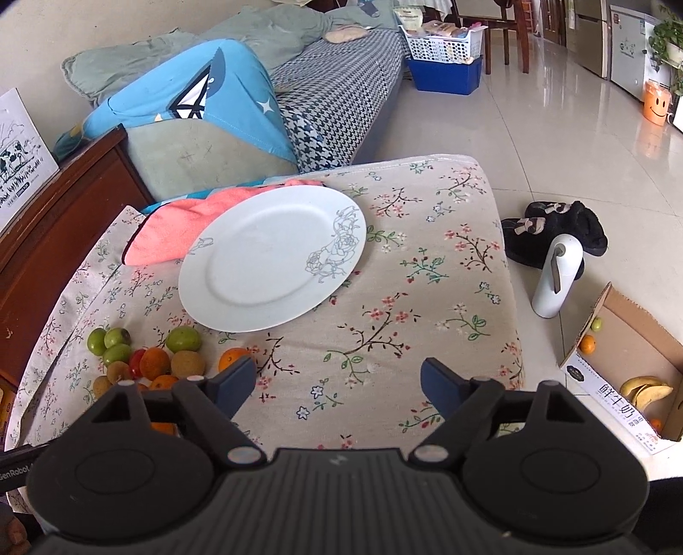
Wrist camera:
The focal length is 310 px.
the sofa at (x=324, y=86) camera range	0.652 meters
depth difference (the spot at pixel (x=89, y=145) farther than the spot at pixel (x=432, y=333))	0.183 meters
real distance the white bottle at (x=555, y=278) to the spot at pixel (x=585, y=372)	0.175 meters
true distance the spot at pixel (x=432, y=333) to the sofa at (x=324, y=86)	0.675 meters
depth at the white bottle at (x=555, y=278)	0.449 meters
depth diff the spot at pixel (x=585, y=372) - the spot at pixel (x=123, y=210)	-0.074 meters
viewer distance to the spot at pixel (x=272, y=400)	0.224 meters
